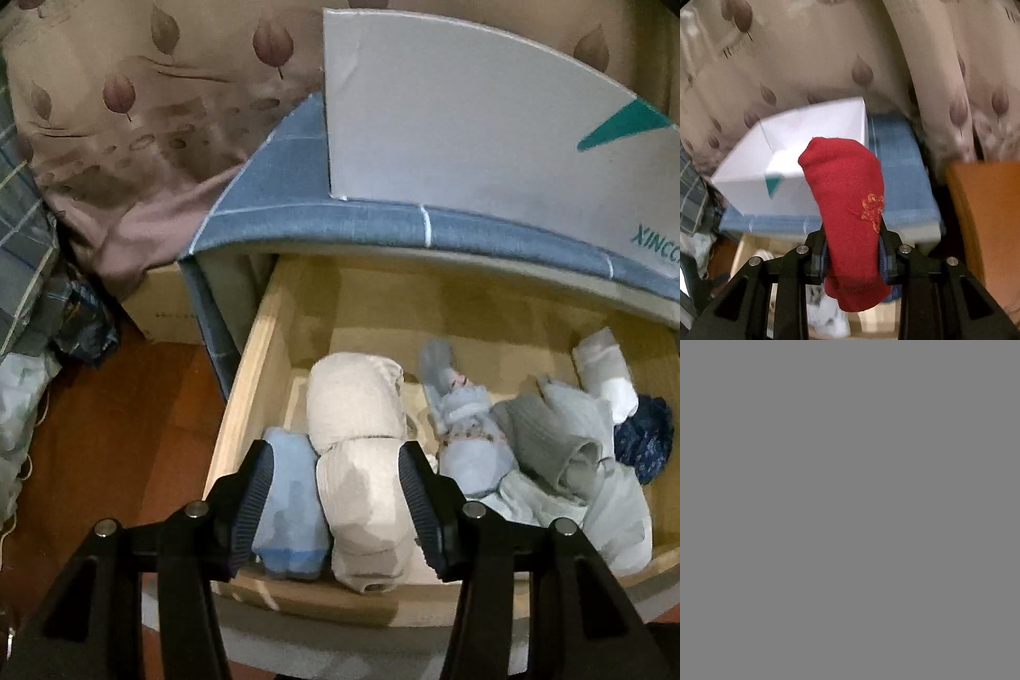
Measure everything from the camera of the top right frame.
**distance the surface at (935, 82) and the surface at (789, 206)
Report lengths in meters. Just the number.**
0.337

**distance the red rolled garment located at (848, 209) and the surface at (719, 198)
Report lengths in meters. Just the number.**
0.988

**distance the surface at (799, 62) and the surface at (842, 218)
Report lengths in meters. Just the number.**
0.390

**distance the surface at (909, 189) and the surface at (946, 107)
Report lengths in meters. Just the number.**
0.181

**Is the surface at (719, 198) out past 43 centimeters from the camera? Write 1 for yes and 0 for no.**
1

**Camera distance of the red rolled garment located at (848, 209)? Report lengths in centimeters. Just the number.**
9.1

